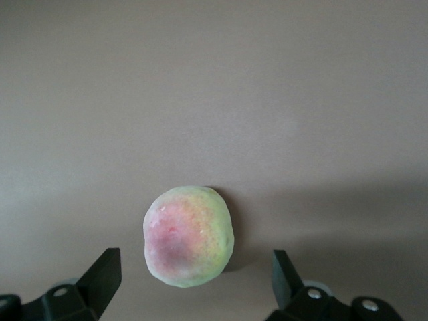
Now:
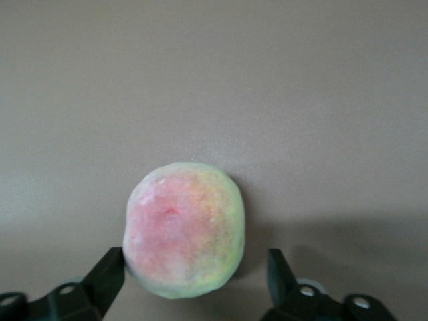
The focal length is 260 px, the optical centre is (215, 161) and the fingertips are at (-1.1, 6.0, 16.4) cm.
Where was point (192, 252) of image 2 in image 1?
[191, 256]
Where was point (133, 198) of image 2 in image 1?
[146, 222]
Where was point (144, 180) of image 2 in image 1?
[151, 207]
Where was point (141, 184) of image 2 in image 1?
[150, 211]
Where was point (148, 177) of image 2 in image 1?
[153, 204]
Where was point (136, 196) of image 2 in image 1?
[147, 221]
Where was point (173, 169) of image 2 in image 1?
[170, 197]
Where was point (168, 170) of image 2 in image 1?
[167, 198]
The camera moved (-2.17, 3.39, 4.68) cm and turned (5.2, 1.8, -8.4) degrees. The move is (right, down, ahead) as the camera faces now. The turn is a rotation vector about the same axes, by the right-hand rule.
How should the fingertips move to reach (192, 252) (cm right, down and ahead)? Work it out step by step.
Same point in image 1: (191, 256)
Lens distortion: small
Without the rotation = (191, 256) rotated by (-5.2, -1.8, 8.4) degrees = (166, 279)
Disparity in y = 279 - 252 = 27 px
Pixels from centre = 279 - 161 = 118 px
Depth = (focal length × move down - pixels from centre × move ahead) / disparity = (260 × 3.39 - 118 × 4.68) / 27 = (881.4 - 552.24) / 27 = 329.16 / 27 = 12.2 cm
Right of the camera = (x - centre x) × depth / focal length = (192 - 215) × 12.2 / 260 = -1.1 cm
Down from the camera = (y - centre y) × depth / focal length = (252 - 161) × 12.2 / 260 = 4.3 cm
From the fingertips = (right, down, depth) - fingertips = (-1.1, 4.3, 12.2) - (-1.1, 6.0, 16.4) = (0.0, -1.7, -4.2) cm
Would the fingertips close on that exact spot? no
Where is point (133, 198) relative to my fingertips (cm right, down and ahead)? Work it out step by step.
Same point in image 1: (146, 222)
Lens distortion: small
Without the rotation = (146, 222) rotated by (-5.2, -1.8, 8.4) degrees = (125, 236)
Disparity in y = 236 - 198 = 38 px
Pixels from centre = 236 - 161 = 75 px
Depth = (focal length × move down - pixels from centre × move ahead) / disparity = (260 × 3.39 - 75 × 4.68) / 38 = (881.4 - 351) / 38 = 530.4 / 38 = 14.0 cm
Right of the camera = (x - centre x) × depth / focal length = (133 - 215) × 14.0 / 260 = -4.4 cm
Down from the camera = (y - centre y) × depth / focal length = (198 - 161) × 14.0 / 260 = 2.0 cm
From the fingertips = (right, down, depth) - fingertips = (-4.4, 2.0, 14.0) - (-1.1, 6.0, 16.4) = (-3.3, -4.0, -2.4) cm
Would the fingertips close on that exact spot? no
